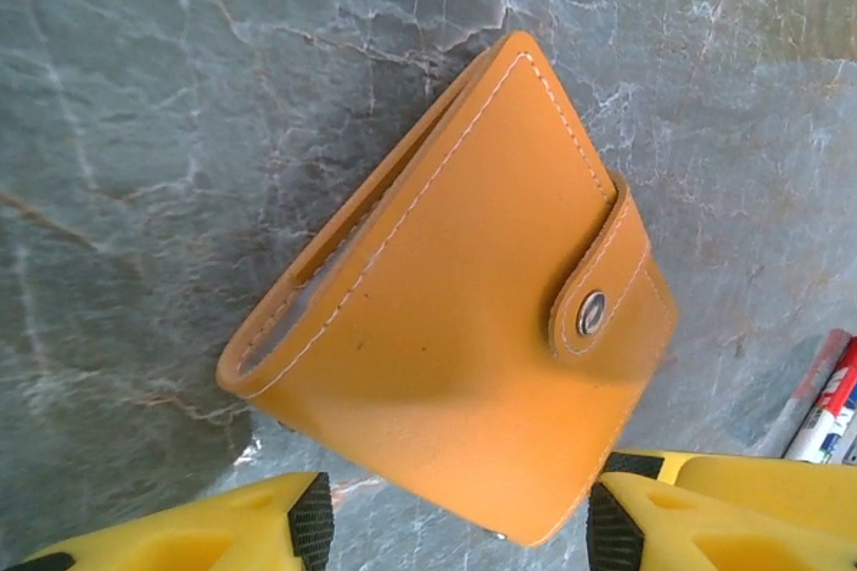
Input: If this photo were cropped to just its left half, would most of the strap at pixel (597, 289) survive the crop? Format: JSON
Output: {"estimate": "no"}
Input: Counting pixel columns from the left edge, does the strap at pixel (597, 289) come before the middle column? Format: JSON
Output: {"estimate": "no"}
